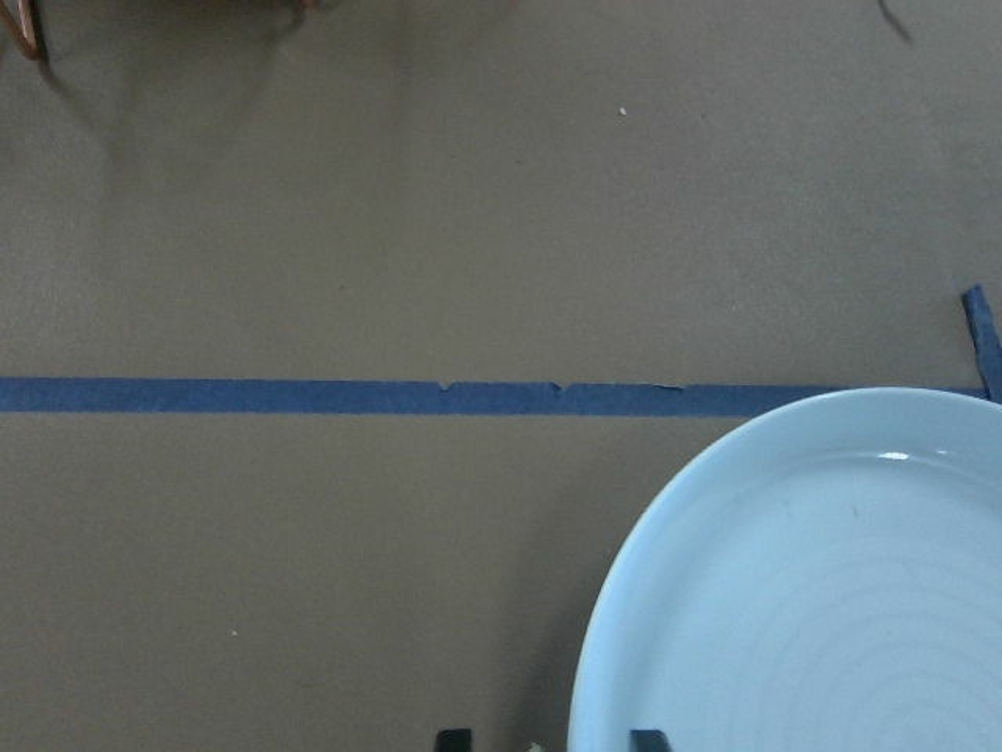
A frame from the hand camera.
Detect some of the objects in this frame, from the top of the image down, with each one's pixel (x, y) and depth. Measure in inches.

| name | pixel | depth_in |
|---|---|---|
| blue tape strip | [16, 394] | 7.4 |
| white plate | [825, 575] | 7.8 |

